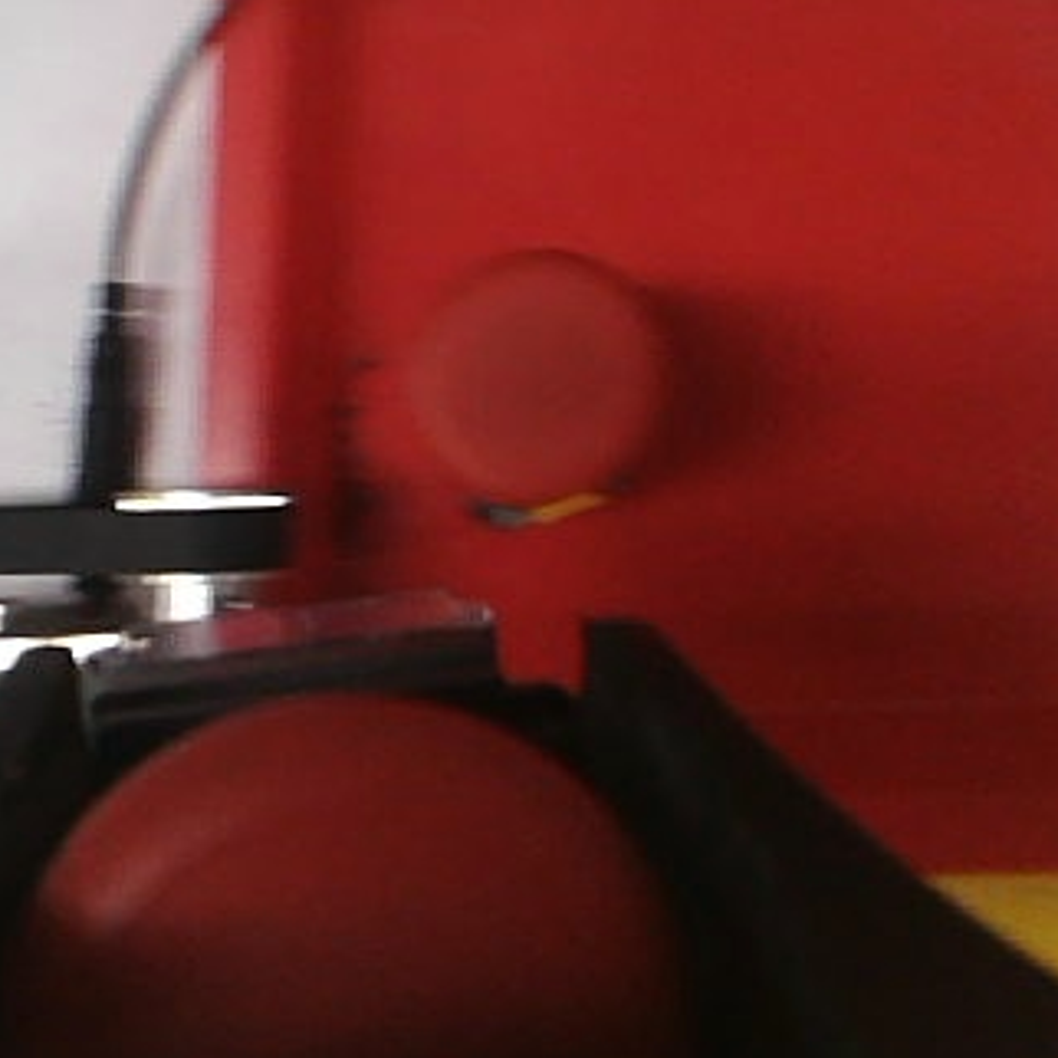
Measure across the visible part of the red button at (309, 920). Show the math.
Physical span ≈ 3.4 cm
Opposite edges: (31, 920), (665, 920)
Apparent span = 665 - 31 = 634 px
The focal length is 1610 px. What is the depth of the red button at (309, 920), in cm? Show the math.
Depth = focal length * physical span / apparent span = 1610 * 3.4 / 634 = 8.6 cm
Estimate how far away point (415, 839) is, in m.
0.087
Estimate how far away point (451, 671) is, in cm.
11.7
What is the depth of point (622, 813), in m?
0.097
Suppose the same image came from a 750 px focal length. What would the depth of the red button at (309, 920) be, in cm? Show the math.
Depth = focal length * physical span / apparent span = 750 * 3.4 / 634 = 4.0 cm
